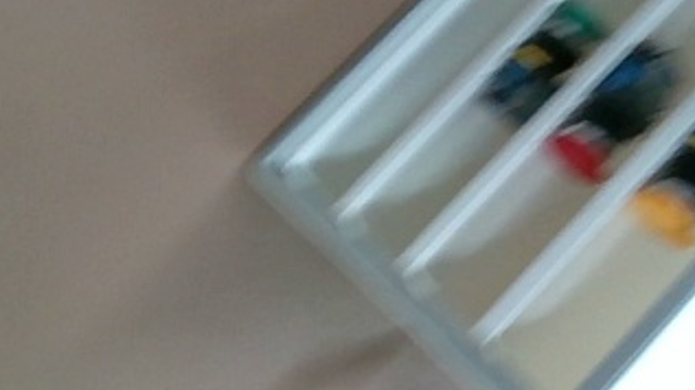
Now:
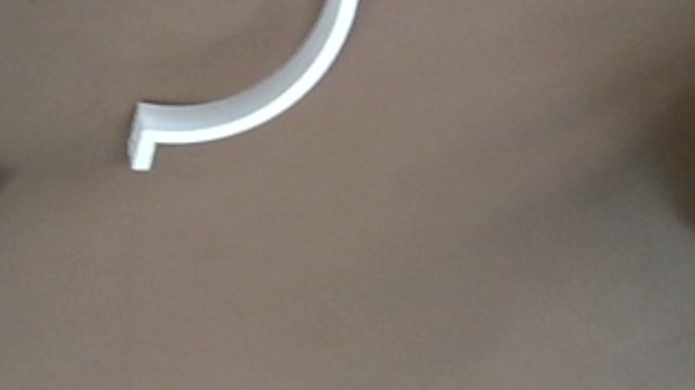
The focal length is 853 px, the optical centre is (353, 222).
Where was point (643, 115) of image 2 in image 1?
[171, 33]
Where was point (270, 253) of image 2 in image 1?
out of view
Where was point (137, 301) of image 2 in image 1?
out of view
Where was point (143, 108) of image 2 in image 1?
out of view
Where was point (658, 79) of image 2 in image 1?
out of view
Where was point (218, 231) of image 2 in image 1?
out of view
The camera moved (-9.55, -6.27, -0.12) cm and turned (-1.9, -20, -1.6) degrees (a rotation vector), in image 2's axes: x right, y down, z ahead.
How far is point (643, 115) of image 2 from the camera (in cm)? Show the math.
Same point in image 1: (171, 33)
Lens distortion: small
Without the rotation = (171, 33) rotated by (1.9, 20, 1.6) degrees = (478, 4)
Parallax in x = 478 - 643 = -165 px
Pixels from centre = 478 - 353 = 125 px
Depth = (focal length * move right - pixels from centre * move ahead) / parallax = (853 * (-9.55) - 125 * (-0.12)) / (-165) = (-8146.15 - (-15)) / (-165) = -8131.15 / (-165) = 49.3 cm
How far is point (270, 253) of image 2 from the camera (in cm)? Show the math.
Same point in image 1: out of view, so can't triangulate
Depth ~ 47.3 cm
